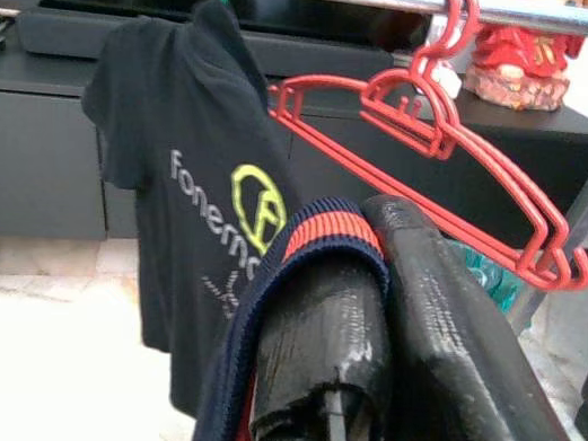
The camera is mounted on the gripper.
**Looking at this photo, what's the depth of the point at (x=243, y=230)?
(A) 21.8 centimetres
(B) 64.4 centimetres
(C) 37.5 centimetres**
(C) 37.5 centimetres

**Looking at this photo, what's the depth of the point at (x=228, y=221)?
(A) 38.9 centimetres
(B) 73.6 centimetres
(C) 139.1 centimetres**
(A) 38.9 centimetres

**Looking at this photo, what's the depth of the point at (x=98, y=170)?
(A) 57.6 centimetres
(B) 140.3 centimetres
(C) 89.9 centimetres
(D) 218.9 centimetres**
(C) 89.9 centimetres

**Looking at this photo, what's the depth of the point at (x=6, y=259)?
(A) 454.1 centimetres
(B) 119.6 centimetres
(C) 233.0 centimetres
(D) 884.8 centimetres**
(B) 119.6 centimetres

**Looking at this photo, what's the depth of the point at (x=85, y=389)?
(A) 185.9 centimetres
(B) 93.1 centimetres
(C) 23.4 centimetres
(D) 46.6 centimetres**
(B) 93.1 centimetres

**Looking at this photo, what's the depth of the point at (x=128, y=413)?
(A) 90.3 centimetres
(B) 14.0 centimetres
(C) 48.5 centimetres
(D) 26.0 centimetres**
(A) 90.3 centimetres

